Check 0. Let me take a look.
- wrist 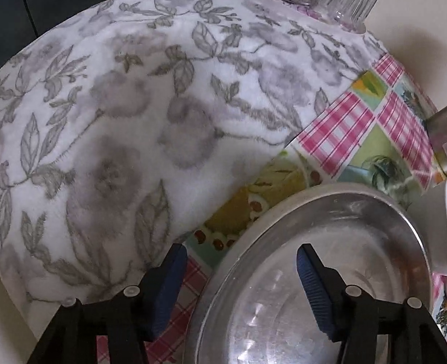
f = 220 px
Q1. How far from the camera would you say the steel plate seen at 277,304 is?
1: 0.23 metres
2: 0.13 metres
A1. 2: 0.13 metres

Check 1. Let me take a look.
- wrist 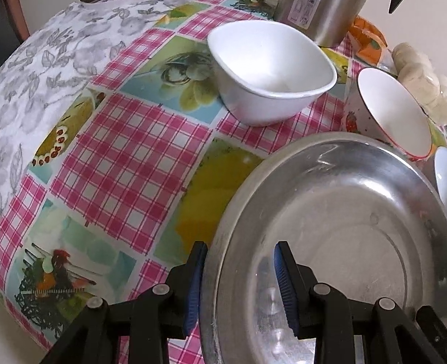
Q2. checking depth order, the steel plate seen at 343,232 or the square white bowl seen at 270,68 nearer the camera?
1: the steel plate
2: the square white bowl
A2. 1: the steel plate

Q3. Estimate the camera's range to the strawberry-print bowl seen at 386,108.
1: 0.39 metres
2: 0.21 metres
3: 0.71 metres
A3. 2: 0.21 metres

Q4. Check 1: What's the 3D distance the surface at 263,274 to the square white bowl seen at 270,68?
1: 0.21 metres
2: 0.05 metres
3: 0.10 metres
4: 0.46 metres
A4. 1: 0.21 metres

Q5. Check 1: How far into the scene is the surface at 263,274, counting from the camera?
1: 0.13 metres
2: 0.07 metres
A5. 1: 0.13 metres

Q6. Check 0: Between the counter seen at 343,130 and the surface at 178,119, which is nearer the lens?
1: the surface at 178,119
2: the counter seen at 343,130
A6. 1: the surface at 178,119

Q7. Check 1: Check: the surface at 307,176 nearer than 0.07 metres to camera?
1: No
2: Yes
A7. 1: No

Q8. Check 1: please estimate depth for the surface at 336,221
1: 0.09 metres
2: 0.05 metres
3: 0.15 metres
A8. 3: 0.15 metres

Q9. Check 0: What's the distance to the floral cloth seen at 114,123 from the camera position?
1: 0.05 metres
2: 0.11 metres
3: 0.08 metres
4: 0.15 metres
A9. 4: 0.15 metres

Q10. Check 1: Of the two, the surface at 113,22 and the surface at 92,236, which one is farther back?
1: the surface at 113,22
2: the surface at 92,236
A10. 1: the surface at 113,22

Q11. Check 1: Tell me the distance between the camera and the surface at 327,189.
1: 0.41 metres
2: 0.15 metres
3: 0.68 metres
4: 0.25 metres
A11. 2: 0.15 metres

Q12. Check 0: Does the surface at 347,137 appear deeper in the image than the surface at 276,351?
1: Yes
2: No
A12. 1: Yes

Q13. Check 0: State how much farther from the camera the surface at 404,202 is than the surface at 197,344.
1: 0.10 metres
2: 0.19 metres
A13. 1: 0.10 metres

